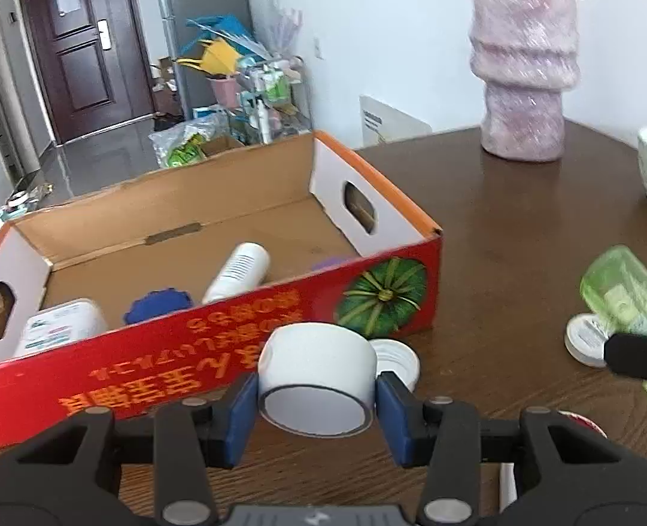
Is it more than 1000 millimetres from the camera to the point at x=232, y=112? (Y/N)
Y
distance from the point at x=111, y=188 to the point at x=232, y=112? No need to be exact. Spell it out.
two thousand one hundred forty-five millimetres
depth from camera for the point at x=353, y=7
No need to be exact. Spell it out.
one thousand two hundred sixty-three millimetres
is the camera less than 2000 millimetres away from the point at x=394, y=46
(Y/N)
Y
What's the as-the-crow-flies distance from the point at x=353, y=7 to the point at x=254, y=496? No need to be exact. Spell it out.
one thousand four hundred twenty millimetres
The point at x=111, y=188 is how far from the camera? No need to be exact. Spell it out.
three hundred eighty millimetres
Who is nearer to the camera, the point at x=533, y=337 or the point at x=254, y=496?
the point at x=254, y=496
